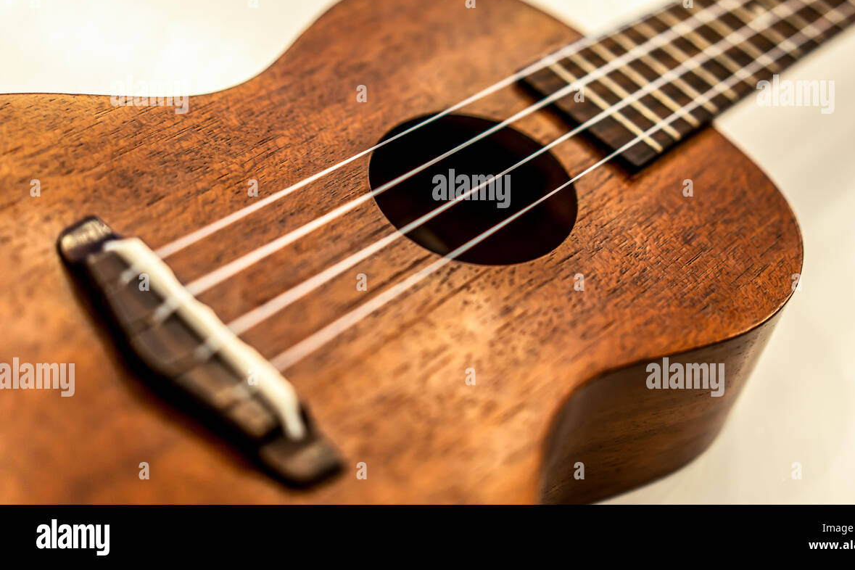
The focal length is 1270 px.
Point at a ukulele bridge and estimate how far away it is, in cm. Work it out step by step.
Pixel: (196, 355)
Endpoints: (66, 230), (323, 476)
Apparent span = sqrt((323 - 66)^2 + (476 - 230)^2) = 356 px
Real span ≈ 8.0 cm
Distance from the camera = focal length * real span / apparent span = 1270 * 8.0 / 356 = 28.5 cm
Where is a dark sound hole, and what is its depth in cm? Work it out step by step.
Pixel: (489, 198)
Endpoints: (371, 158), (575, 220)
Apparent span = sqrt((575 - 371)^2 + (220 - 158)^2) = 213 px
Real span ≈ 6.5 cm
Distance from the camera = focal length * real span / apparent span = 1270 * 6.5 / 213 = 38.8 cm
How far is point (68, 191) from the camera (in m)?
0.31
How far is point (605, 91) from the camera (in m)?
0.38
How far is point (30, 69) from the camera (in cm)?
40.9
